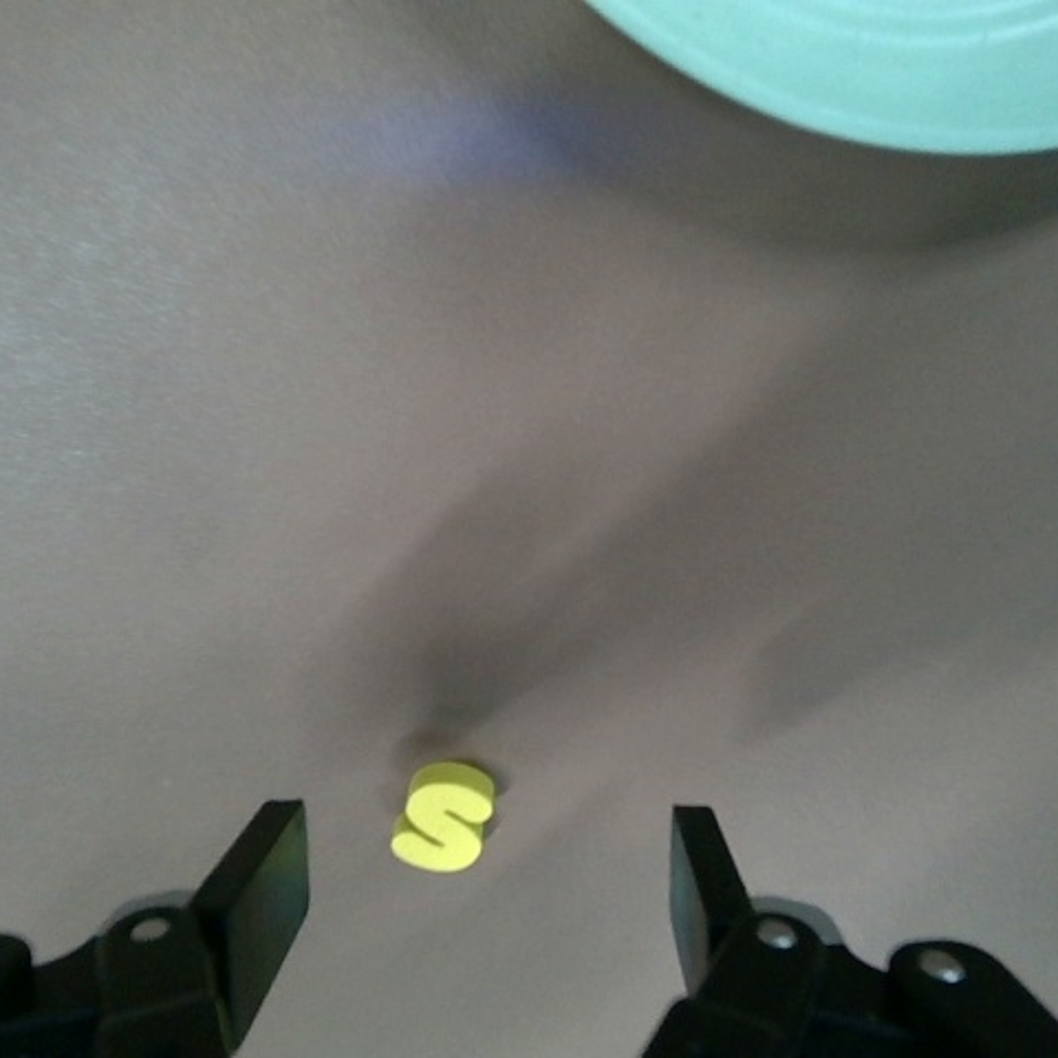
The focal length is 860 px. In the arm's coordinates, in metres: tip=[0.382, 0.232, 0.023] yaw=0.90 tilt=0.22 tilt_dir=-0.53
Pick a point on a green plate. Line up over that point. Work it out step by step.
Green plate: pixel (942, 76)
Where the gripper would land: (496, 745)
Error right in the picture ≈ 0.077 m
Error up in the picture ≈ 0.135 m
Picture right, in the arm's axes = (cos(yaw), sin(yaw)) = (cos(0.90), sin(0.90)) = (0.622, 0.783)
Picture up, in the arm's axes = (-sin(yaw), cos(yaw)) = (-0.783, 0.622)
Move = error right * picture right + error up * picture up = 0.077 * (0.622, 0.783) + 0.135 * (-0.783, 0.622) = (-0.058, 0.144) m
Target = tip + move = (0.382, 0.232) + (-0.058, 0.144) = (0.324, 0.376) m
Distance to move = sqrt((-0.058)^2 + 0.144^2) = 0.155 m
Lined up before moving (within 0.02 m)? 0.155 >= 0.02, so no
